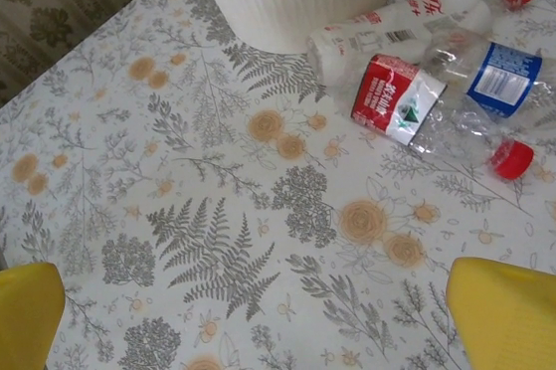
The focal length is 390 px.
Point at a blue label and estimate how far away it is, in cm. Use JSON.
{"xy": [504, 80], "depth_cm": 32.1}
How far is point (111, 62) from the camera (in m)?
0.567
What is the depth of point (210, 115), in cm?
46.3
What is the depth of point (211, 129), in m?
0.452
